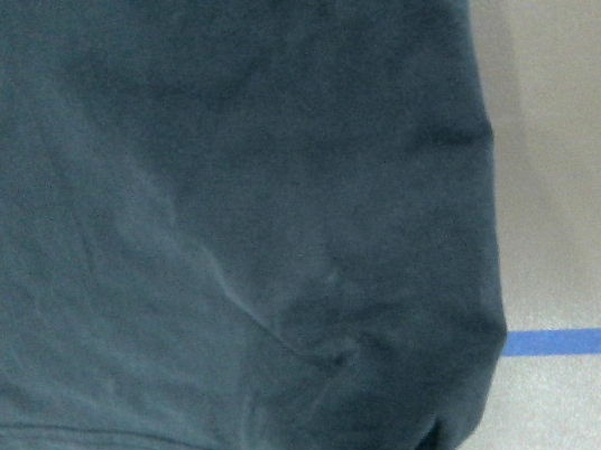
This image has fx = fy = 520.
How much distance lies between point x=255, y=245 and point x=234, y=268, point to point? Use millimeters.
12 millimeters.
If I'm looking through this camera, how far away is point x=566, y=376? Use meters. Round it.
0.18 meters.
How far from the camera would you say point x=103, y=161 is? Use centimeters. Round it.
19 centimeters.
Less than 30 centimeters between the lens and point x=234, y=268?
Yes.
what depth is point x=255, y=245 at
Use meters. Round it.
0.18 meters.
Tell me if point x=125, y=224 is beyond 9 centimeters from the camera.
Yes.
